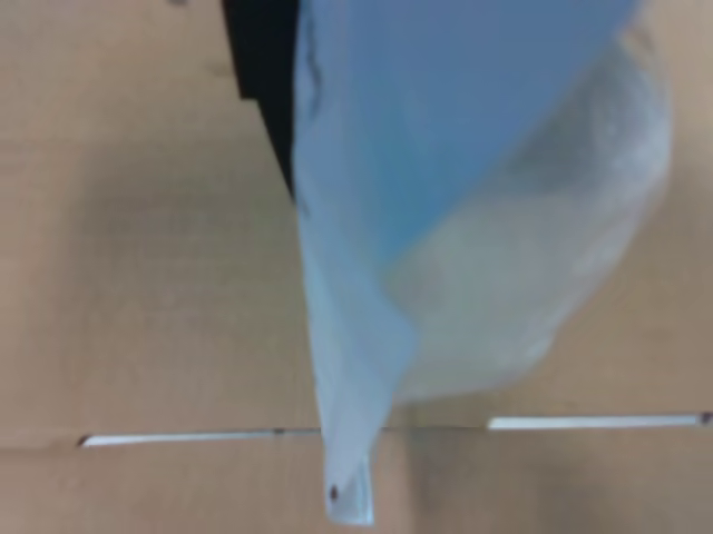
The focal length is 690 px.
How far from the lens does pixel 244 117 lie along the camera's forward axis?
174 millimetres

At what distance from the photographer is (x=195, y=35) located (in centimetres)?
18.7

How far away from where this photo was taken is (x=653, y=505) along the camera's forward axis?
0.131m

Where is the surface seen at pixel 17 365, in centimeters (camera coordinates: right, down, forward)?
(-6.9, 2.0, 14.0)

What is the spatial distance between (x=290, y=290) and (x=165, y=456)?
42 millimetres

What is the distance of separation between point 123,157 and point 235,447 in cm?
7.7

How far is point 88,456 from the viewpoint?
0.132 metres

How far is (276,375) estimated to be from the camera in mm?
141

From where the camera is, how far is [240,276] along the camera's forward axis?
0.152 meters

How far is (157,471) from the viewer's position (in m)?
0.131

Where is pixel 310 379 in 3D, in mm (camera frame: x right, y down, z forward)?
(-10, 23, 141)

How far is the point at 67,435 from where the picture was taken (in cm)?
13.4

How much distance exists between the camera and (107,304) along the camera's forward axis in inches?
5.82

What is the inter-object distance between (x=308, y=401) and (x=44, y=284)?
6.3 centimetres

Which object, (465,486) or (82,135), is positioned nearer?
(465,486)

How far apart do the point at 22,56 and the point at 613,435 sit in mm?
168

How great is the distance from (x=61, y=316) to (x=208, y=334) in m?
0.031

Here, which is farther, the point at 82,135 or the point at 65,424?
the point at 82,135

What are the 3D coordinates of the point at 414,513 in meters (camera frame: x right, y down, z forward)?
(0.010, 0.046, 0.129)

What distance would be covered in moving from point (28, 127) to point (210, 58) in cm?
4.8
